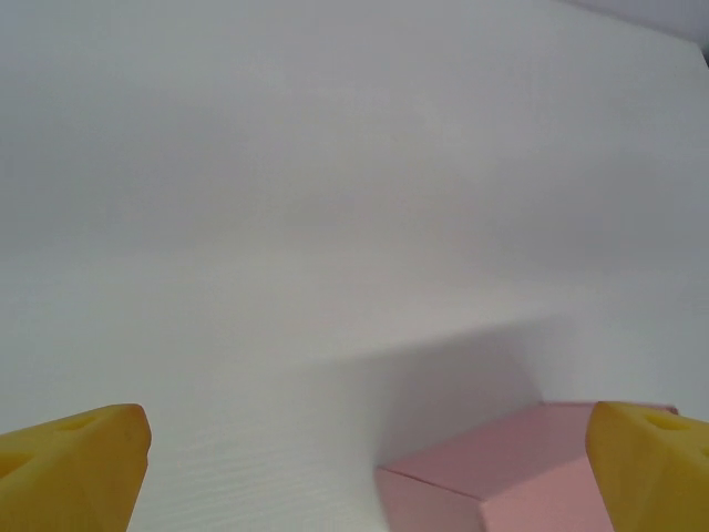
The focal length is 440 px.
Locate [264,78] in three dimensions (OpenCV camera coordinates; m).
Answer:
(-0.066, -0.143, 0.330)

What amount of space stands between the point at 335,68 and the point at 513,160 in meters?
0.19

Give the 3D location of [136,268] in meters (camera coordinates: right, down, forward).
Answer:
(-0.126, 0.002, 0.255)

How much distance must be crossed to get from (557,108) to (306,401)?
0.41m

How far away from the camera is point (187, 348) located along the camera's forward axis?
0.831 feet

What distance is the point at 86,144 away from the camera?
0.27 meters

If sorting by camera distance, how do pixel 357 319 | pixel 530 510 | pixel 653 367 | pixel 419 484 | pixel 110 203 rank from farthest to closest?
1. pixel 653 367
2. pixel 357 319
3. pixel 110 203
4. pixel 419 484
5. pixel 530 510

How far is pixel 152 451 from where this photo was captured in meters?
0.23

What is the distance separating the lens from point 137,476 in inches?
3.59

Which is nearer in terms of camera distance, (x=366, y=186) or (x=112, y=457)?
(x=112, y=457)

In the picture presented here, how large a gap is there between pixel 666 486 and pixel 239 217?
0.859ft

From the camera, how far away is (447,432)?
0.30 meters

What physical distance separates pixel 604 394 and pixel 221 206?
0.35 meters

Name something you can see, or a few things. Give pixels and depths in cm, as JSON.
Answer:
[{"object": "paper box", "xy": [521, 477], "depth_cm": 20.2}]

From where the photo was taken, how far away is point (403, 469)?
10.08 inches

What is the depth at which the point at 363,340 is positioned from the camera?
0.979 ft

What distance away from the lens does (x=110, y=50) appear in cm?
28.9

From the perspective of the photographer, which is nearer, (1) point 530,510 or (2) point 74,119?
(1) point 530,510
